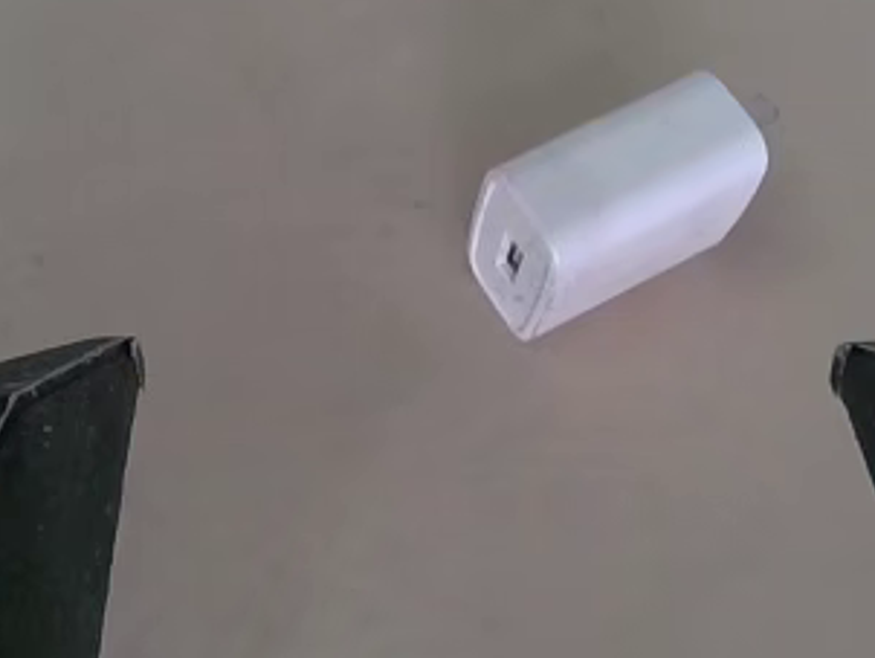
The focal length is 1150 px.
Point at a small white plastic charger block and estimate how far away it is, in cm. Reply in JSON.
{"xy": [650, 184], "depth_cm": 20.0}
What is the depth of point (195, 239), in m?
0.216
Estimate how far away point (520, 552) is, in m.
0.191
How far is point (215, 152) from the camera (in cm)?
22.6
